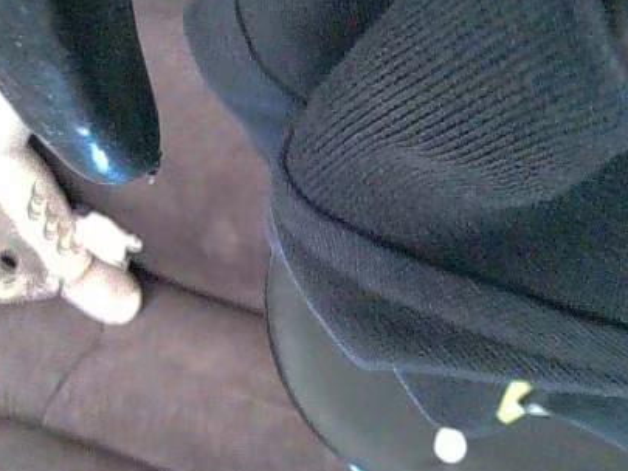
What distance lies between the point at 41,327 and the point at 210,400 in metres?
0.317

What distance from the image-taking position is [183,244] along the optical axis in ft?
2.901

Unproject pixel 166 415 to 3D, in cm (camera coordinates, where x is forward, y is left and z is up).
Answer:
(97.0, 23.2, -28.4)

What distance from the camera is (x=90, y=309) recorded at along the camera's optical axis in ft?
3.224

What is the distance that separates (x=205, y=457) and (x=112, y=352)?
0.225m

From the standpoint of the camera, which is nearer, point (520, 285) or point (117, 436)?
point (520, 285)

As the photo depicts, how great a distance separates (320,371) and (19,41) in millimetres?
409

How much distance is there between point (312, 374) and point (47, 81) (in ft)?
1.344

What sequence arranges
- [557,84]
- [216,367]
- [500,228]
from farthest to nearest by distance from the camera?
[216,367] > [500,228] > [557,84]

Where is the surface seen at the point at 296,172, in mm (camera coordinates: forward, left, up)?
(89, 3, 9)

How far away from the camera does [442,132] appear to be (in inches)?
2.80

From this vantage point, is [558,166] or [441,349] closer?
[558,166]

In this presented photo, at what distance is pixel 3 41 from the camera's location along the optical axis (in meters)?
0.064

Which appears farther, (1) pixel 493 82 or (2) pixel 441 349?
(2) pixel 441 349

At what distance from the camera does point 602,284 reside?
0.277ft

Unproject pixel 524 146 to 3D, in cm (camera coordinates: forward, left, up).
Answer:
(6.8, -2.3, 1.0)

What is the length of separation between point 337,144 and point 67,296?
1.023 meters

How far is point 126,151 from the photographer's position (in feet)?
0.282

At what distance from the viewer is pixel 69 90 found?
0.071 m

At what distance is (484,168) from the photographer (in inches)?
2.87

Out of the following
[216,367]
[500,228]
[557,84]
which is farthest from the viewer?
[216,367]

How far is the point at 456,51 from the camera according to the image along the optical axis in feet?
0.215
